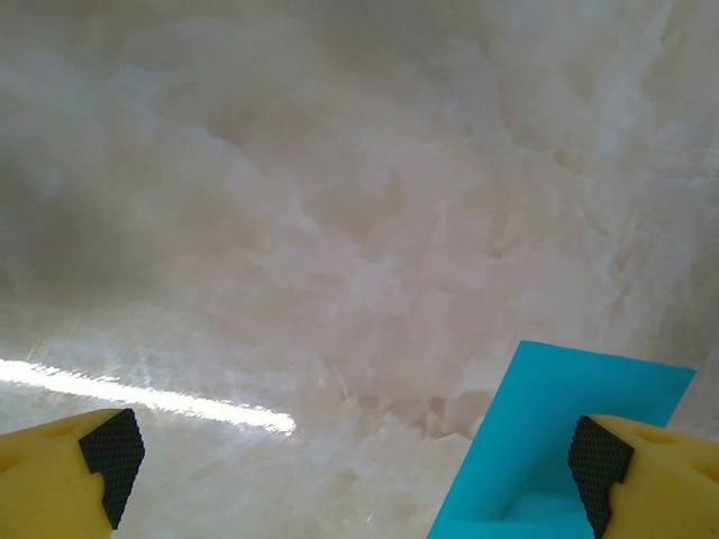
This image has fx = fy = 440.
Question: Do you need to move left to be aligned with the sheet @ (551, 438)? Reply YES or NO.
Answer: NO

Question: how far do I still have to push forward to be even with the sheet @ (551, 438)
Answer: ~4.4 in

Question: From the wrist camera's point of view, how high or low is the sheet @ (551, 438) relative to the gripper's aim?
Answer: Down by 4.7 in

